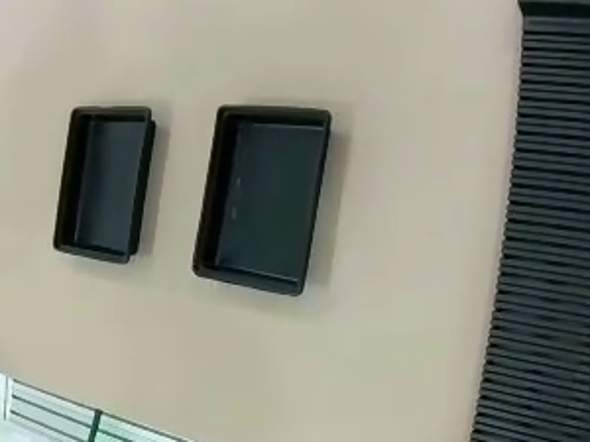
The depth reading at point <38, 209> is 37 inches.
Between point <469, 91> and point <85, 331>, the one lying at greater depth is point <85, 331>.
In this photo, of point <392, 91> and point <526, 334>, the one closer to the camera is point <526, 334>.
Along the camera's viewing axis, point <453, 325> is 25 inches out.
